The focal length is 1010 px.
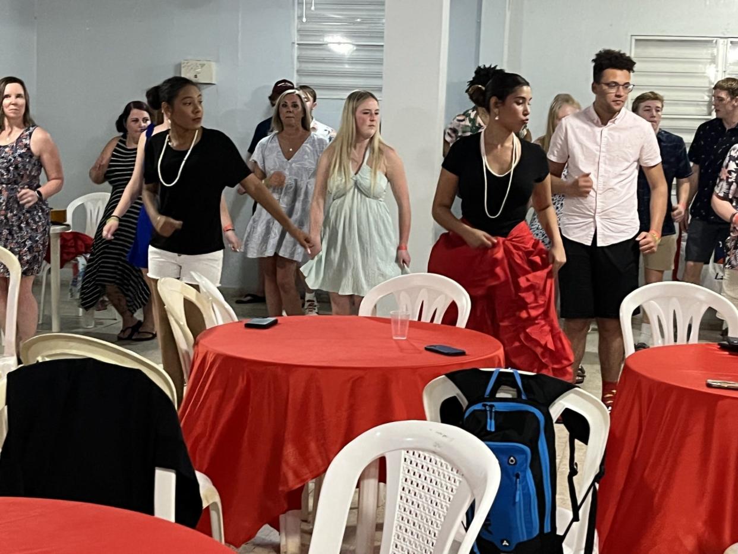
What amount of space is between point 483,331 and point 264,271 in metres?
2.66

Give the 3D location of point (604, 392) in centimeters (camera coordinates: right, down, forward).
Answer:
(117, 57, 500)

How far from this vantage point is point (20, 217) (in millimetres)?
5668

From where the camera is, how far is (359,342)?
340cm

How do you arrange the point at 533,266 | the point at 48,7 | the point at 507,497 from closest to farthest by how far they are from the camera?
the point at 507,497
the point at 533,266
the point at 48,7

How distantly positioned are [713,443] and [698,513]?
190 mm

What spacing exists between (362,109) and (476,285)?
1.35 m

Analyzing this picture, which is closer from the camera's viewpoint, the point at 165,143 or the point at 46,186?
the point at 165,143

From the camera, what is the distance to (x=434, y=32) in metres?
5.70

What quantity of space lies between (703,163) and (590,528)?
17.9 ft

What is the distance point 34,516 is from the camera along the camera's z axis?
180cm

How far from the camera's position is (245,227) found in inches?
352

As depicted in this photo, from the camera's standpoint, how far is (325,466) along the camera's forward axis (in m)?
3.01

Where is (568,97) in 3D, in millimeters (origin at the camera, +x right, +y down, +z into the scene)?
(1360, -1223, 6844)

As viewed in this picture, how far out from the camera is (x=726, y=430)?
2.64 meters

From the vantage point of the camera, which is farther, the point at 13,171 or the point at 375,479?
the point at 13,171

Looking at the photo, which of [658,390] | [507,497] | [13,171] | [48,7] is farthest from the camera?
[48,7]

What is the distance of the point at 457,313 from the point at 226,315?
99 centimetres

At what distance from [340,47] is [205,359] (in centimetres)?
598

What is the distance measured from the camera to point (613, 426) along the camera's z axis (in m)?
3.02

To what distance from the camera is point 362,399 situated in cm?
300

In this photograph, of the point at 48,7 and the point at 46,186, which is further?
the point at 48,7

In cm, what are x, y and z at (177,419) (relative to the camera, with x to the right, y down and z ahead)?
(-43, 32, 226)
